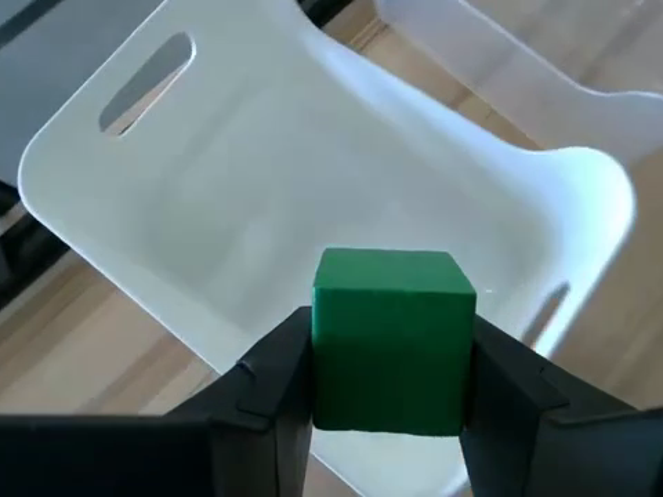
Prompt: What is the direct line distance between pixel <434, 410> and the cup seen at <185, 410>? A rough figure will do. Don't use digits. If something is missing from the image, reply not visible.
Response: not visible

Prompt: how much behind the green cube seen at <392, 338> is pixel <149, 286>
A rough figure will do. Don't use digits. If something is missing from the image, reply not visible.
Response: One hundred six millimetres.

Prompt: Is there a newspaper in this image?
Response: No.

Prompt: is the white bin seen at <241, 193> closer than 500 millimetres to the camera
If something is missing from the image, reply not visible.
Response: Yes.

